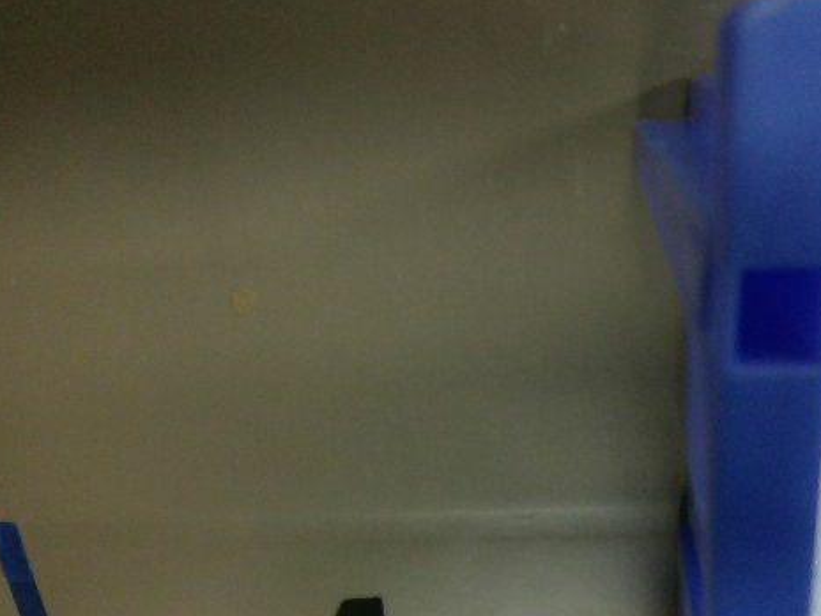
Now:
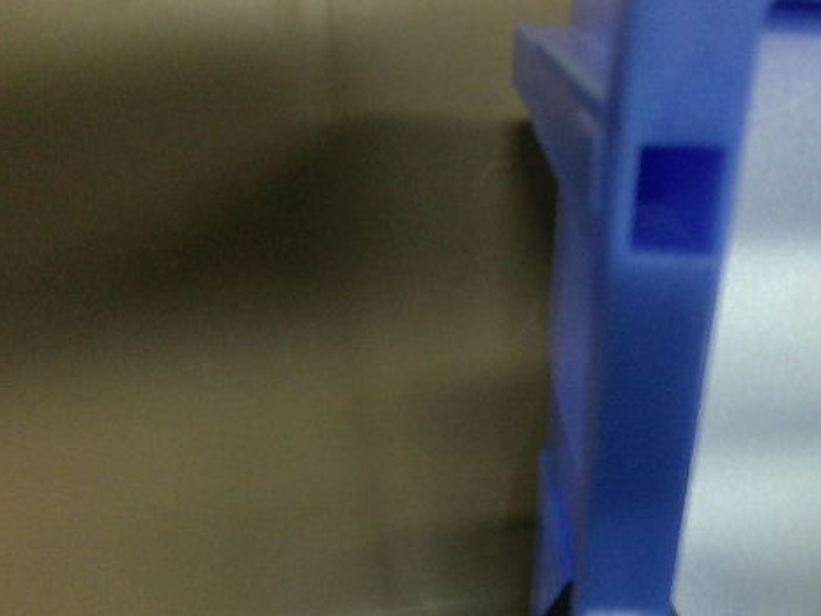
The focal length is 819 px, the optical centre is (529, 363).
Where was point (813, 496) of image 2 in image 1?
out of view
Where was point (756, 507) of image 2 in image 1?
out of view
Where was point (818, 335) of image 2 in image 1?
out of view
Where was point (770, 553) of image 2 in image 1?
out of view
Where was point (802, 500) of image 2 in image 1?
out of view
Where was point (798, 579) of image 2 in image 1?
out of view
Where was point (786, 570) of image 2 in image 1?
out of view
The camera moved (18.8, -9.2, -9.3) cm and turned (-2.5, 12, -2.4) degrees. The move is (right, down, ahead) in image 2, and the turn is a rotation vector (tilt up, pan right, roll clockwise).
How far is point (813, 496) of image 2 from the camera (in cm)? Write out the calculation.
Same point in image 1: out of view, so can't triangulate
Depth ≈ 21.6 cm
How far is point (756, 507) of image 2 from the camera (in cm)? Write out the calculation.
Same point in image 1: out of view, so can't triangulate
Depth ≈ 21.5 cm
